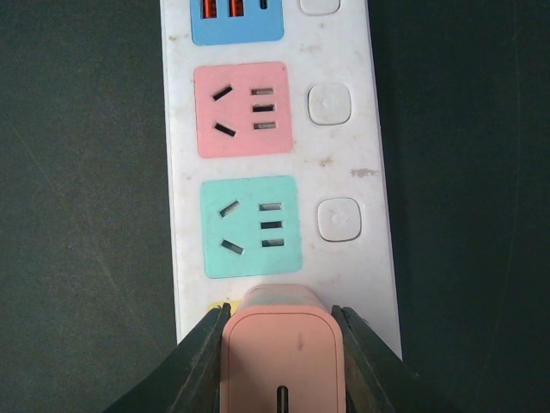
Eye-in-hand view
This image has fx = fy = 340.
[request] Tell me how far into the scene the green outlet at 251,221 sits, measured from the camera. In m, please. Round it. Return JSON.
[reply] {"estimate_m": 0.12}
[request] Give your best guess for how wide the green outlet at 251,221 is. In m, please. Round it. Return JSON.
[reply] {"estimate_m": 0.03}
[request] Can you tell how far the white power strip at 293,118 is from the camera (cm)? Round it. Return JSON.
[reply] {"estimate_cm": 12}
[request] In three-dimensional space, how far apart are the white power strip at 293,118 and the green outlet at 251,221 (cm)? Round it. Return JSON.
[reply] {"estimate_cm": 4}
